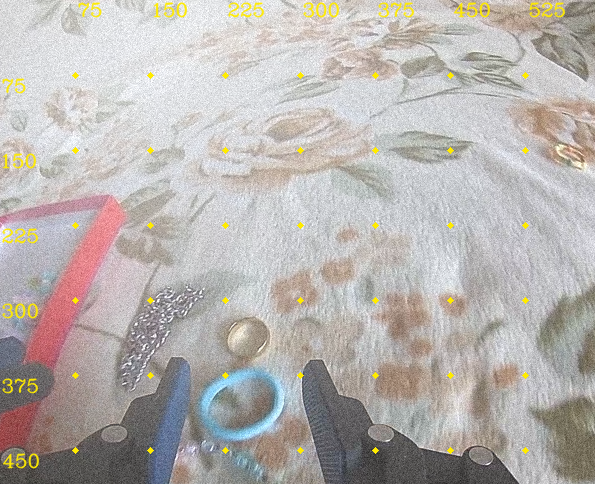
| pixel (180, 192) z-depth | 11.1 in. |
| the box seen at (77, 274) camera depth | 8.6 in. |
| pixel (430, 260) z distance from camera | 6.9 in. |
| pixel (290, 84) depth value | 14.1 in. |
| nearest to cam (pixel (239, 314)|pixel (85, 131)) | Pixel (239, 314). |
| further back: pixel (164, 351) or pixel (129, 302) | Pixel (129, 302). |
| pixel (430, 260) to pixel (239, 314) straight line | 4.2 in. |
